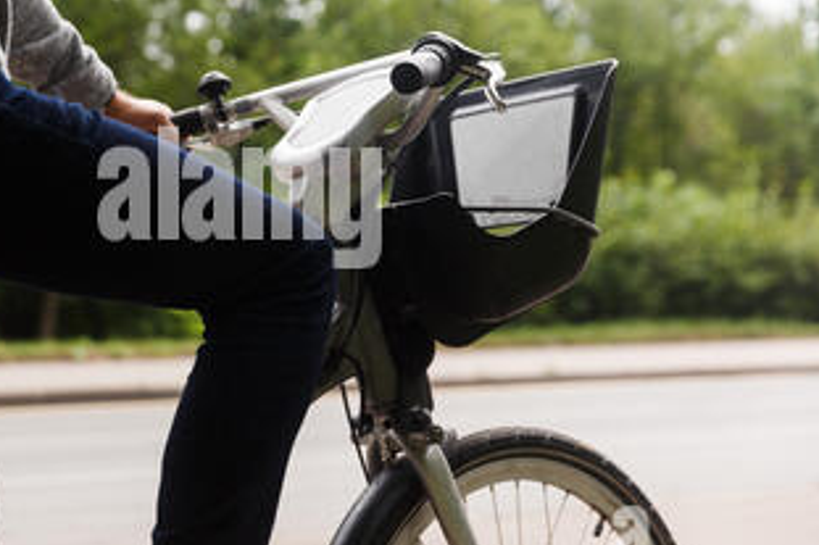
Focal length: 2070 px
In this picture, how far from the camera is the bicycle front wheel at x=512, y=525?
~131.4 in.
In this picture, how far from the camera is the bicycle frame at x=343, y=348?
~116.9 in.
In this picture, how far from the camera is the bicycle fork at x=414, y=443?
~116.1 in.
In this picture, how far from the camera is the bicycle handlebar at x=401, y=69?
~108.7 in.
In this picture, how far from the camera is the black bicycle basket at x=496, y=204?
~117.0 in.
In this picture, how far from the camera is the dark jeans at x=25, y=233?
~100.5 in.
